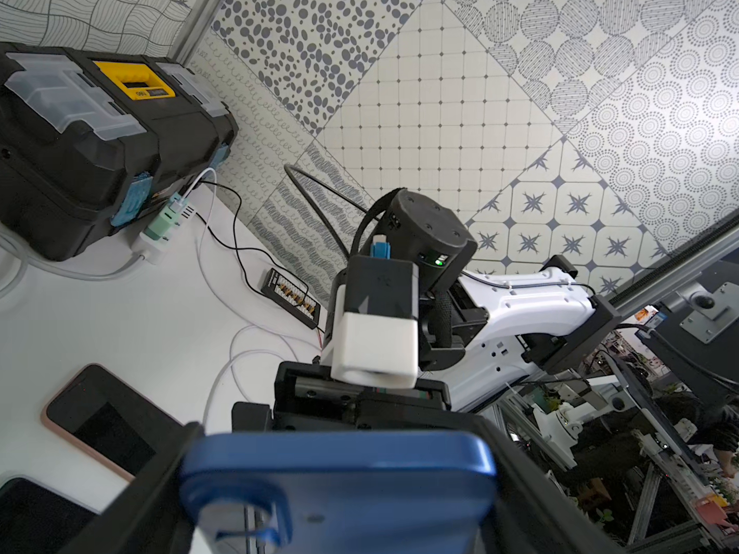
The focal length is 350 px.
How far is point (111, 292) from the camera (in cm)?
49.7
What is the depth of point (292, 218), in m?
0.86
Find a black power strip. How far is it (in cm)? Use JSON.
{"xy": [280, 291], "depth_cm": 75.0}
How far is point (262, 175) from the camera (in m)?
0.85
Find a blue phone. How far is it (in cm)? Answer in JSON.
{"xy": [342, 494], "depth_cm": 7.7}
